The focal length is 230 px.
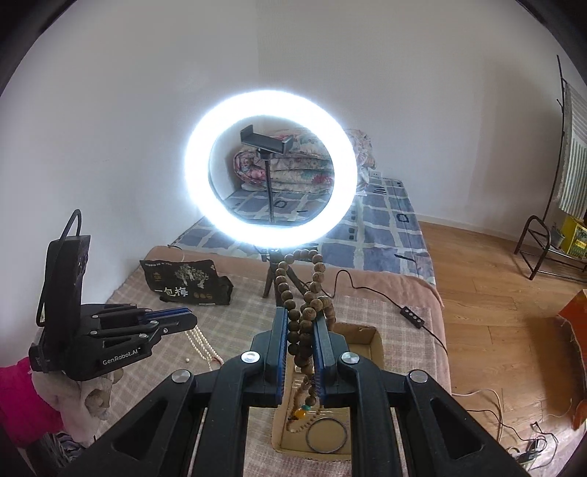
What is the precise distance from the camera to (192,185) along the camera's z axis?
0.319 m

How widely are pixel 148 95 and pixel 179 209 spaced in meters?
0.518

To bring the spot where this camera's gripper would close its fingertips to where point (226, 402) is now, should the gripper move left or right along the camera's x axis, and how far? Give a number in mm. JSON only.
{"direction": "left", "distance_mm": 22}

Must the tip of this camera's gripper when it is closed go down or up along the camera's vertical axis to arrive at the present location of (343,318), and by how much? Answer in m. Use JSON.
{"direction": "down", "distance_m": 0.112}

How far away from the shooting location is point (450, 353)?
68.9 cm

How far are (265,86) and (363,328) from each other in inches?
65.18

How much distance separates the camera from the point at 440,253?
3.995 ft

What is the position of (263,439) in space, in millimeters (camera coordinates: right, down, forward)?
(-54, 320, 293)

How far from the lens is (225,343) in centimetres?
46.2

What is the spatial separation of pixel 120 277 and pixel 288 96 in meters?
0.772

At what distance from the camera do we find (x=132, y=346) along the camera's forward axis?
0.421 ft

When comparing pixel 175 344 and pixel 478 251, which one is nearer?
pixel 175 344

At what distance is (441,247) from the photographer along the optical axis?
4.152 feet

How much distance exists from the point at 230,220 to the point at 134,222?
0.550 m

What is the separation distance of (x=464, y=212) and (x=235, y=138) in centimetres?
172.3

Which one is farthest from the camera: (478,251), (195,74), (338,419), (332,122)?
(478,251)

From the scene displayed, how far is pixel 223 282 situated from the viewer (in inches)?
21.06

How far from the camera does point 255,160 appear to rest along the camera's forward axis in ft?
3.660

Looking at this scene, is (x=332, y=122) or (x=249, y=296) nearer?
(x=332, y=122)

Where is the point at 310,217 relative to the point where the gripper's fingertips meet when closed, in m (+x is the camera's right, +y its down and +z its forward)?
(0.023, -0.097, 0.234)

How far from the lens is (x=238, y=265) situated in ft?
2.256

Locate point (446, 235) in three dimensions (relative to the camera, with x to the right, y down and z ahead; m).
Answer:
(1.107, -0.141, 1.379)

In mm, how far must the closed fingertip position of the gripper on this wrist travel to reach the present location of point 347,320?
409

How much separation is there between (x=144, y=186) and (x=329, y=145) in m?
0.727

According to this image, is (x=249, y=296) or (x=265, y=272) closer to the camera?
(x=249, y=296)

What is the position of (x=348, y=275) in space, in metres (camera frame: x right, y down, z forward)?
(0.151, 0.058, 0.627)

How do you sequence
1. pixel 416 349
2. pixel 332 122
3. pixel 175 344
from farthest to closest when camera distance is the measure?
pixel 175 344, pixel 416 349, pixel 332 122
